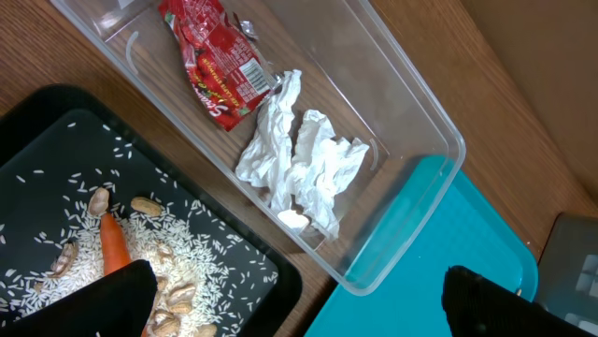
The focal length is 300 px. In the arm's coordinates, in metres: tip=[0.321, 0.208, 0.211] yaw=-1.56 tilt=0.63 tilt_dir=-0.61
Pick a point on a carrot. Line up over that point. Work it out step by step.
Carrot: pixel (115, 244)
Where the gripper would land: (210, 212)
Offset right in the image ≈ -0.077 m
Offset up in the image ≈ -0.022 m
Image right, in the arm's axes = (cos(yaw), sin(yaw)) = (cos(-1.56), sin(-1.56)) = (0.011, -1.000)
Image up, in the arm's axes = (-sin(yaw), cos(yaw)) = (1.000, 0.011)
Move = offset right * image right + offset up * image up = -0.077 * (0.011, -1.000) + (-0.022) * (1.000, 0.011) = (-0.023, 0.077) m
New position = tip + move = (0.321, 0.208) + (-0.023, 0.077) = (0.298, 0.285) m
Length of the move = sqrt((-0.023)^2 + 0.077^2) = 0.080 m
Lined up before moving (within 0.02 m)? 0.080 >= 0.02, so no
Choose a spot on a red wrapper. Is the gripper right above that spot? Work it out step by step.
Red wrapper: pixel (215, 65)
Where the gripper would land: (210, 212)
Offset right in the image ≈ -0.003 m
Offset up in the image ≈ 0.138 m
Image right, in the arm's axes = (cos(yaw), sin(yaw)) = (cos(-1.56), sin(-1.56)) = (0.011, -1.000)
Image up, in the arm's axes = (-sin(yaw), cos(yaw)) = (1.000, 0.011)
Move = offset right * image right + offset up * image up = -0.003 * (0.011, -1.000) + 0.138 * (1.000, 0.011) = (0.138, 0.005) m
New position = tip + move = (0.321, 0.208) + (0.138, 0.005) = (0.459, 0.213) m
Length of the move = sqrt(0.138^2 + 0.005^2) = 0.138 m
Lined up (within 0.02 m)? 0.138 >= 0.02, so no
